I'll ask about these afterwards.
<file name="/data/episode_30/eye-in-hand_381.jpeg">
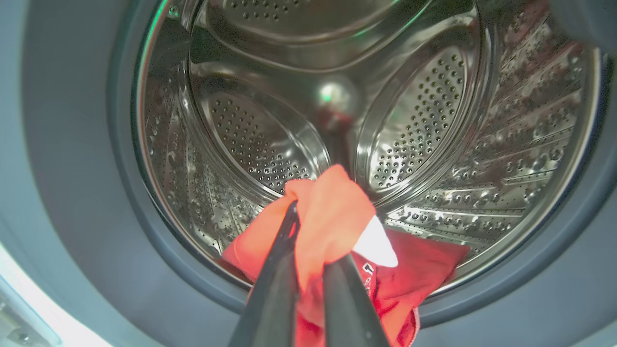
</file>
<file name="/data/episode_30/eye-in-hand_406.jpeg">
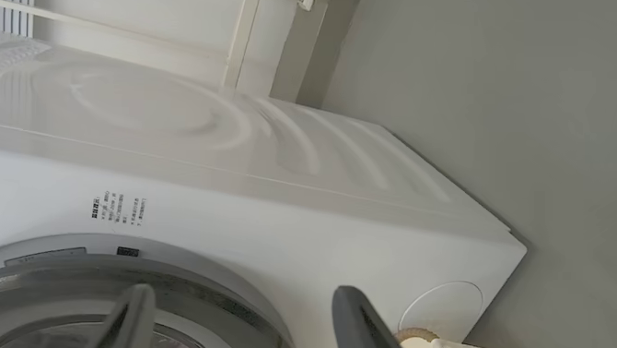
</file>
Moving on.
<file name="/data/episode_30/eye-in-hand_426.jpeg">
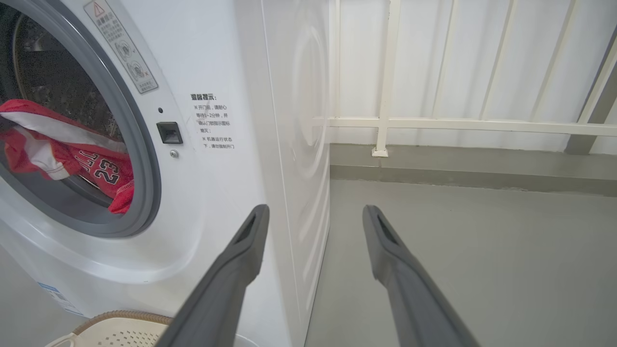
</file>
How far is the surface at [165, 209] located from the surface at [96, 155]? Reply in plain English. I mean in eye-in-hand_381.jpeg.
The distance is about 3 inches.
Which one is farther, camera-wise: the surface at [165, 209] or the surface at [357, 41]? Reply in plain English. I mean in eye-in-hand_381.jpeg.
The surface at [357, 41] is further.
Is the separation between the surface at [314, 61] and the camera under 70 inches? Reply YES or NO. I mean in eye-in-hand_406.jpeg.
YES
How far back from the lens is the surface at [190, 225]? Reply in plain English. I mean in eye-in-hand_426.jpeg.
The camera is 12 inches from the surface at [190, 225].
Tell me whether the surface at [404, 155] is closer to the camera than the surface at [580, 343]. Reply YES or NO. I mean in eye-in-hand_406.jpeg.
NO
